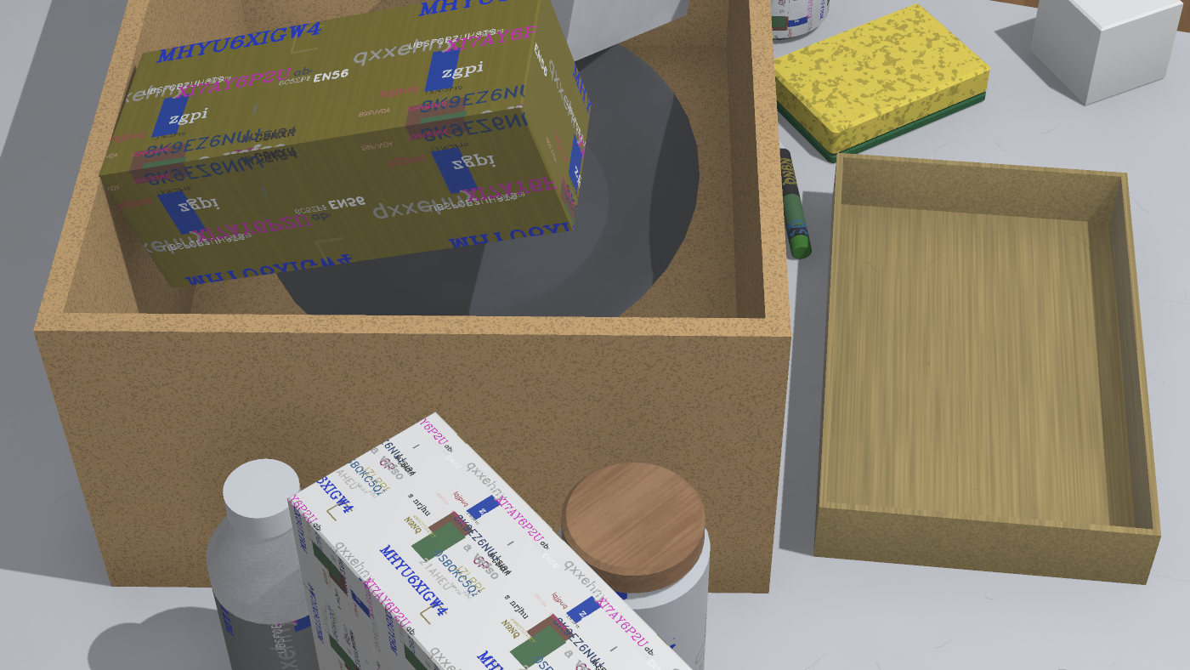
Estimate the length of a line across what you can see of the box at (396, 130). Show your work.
Real size ≈ 21.5 cm
Edge pixels: (99, 173), (590, 103)
Apparent size = √((590 - 99)² + (173 - 103)²) = 496 px
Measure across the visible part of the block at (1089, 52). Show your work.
Real size ≈ 7.7 cm
Edge pixels: (1033, 52), (1170, 52)
Apparent size = 1170 - 1033 = 137 px
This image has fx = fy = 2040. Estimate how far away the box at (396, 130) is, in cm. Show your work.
Distance from the camera = focal length × real size / apparent size = 2040 × 21.5 / 496 = 88.4 cm
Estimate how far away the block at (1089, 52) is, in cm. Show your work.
Distance from the camera = focal length × real size / apparent size = 2040 × 7.7 / 137 = 114.7 cm
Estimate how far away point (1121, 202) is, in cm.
105.3
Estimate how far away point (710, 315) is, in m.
1.041
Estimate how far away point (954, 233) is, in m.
1.081
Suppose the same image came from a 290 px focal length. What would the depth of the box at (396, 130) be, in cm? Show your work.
Distance from the camera = focal length × real size / apparent size = 290 × 21.5 / 496 = 12.6 cm
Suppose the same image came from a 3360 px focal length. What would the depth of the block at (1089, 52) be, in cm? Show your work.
Distance from the camera = focal length × real size / apparent size = 3360 × 7.7 / 137 = 188.8 cm
